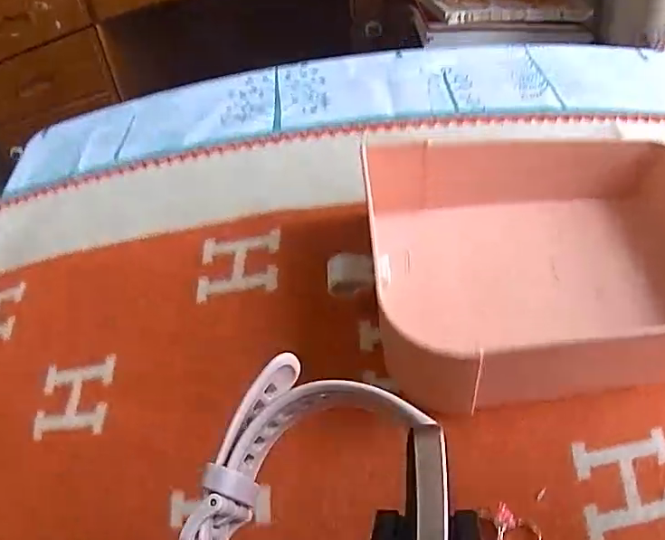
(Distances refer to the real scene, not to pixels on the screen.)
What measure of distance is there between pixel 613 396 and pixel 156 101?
16.32 inches

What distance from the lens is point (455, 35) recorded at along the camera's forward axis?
2.506ft

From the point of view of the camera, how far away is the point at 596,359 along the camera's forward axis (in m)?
0.20

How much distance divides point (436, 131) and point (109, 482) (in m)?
0.28

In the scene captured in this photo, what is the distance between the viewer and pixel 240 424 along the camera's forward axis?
0.13 meters

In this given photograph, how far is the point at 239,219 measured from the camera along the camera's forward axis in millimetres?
327

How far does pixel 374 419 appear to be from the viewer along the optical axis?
231 millimetres

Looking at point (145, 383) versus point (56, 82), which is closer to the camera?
point (145, 383)

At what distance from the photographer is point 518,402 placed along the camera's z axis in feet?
0.73

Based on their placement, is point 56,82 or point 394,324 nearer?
point 394,324

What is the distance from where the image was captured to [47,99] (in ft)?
3.46

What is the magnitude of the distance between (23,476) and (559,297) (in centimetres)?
28.5

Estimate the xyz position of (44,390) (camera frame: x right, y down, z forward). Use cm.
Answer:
(-15.8, 5.7, 26.8)

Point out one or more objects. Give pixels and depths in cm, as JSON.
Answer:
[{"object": "white smartwatch", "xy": [232, 487], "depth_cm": 12.4}, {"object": "orange blanket", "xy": [99, 312], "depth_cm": 29.7}, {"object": "pink box", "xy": [560, 276], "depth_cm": 26.8}]

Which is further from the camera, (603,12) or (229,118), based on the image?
(603,12)

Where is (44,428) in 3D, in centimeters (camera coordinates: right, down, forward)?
(-15.2, 7.3, 25.2)

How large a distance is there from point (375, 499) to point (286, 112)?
0.29m

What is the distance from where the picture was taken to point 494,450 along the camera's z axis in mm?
213
